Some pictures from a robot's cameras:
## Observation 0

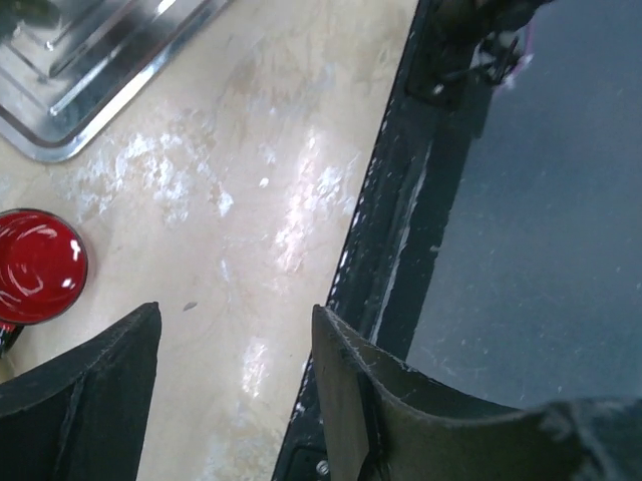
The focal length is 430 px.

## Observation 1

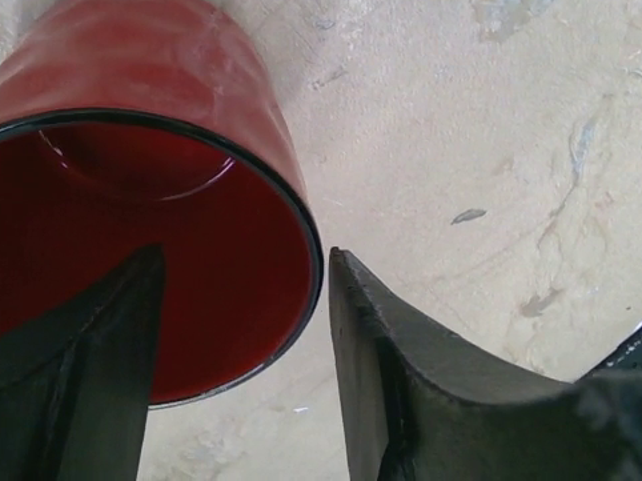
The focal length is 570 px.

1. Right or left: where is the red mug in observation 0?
left
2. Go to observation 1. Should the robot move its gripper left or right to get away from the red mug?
right
